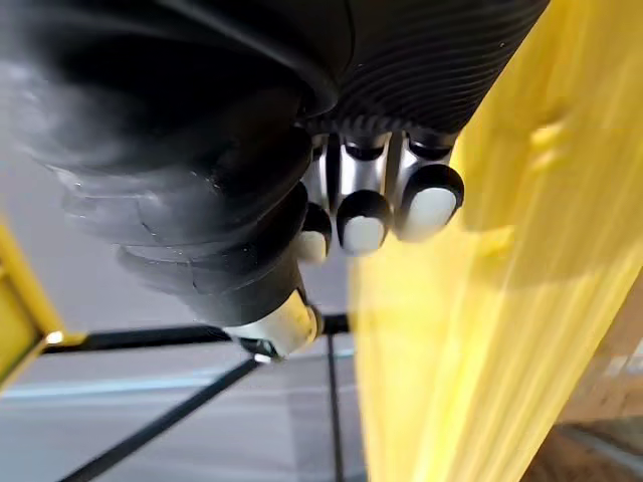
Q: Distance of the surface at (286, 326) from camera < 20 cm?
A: yes
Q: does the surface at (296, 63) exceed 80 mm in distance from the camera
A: no
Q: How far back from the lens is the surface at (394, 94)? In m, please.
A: 0.076 m
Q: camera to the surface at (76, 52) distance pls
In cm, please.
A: 3.5 cm
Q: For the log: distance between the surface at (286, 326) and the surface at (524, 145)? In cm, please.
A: 8.6 cm
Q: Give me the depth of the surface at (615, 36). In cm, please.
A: 6.8 cm
